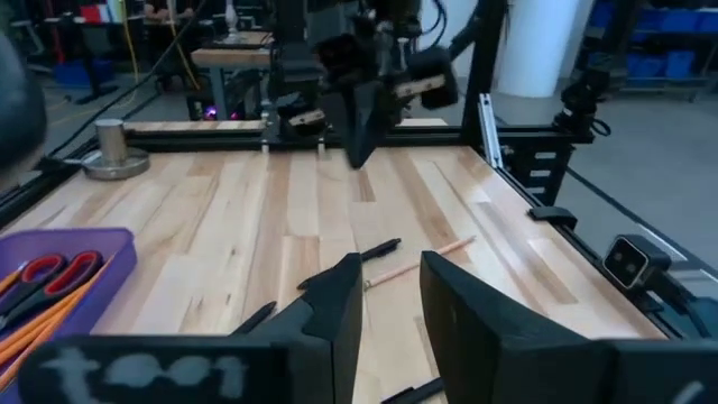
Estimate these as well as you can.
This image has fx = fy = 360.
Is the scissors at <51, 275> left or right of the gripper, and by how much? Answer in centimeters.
left by 33.1 cm
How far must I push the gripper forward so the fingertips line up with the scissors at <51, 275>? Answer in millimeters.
about 226 mm
